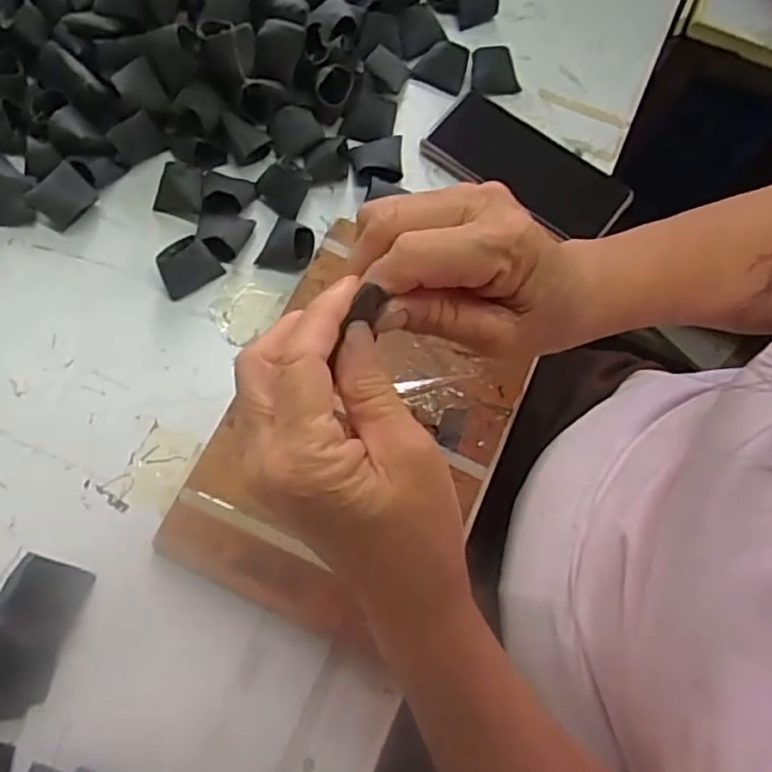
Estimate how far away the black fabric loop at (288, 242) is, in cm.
50.9
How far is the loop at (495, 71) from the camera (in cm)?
56.4
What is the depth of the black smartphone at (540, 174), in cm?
54.2
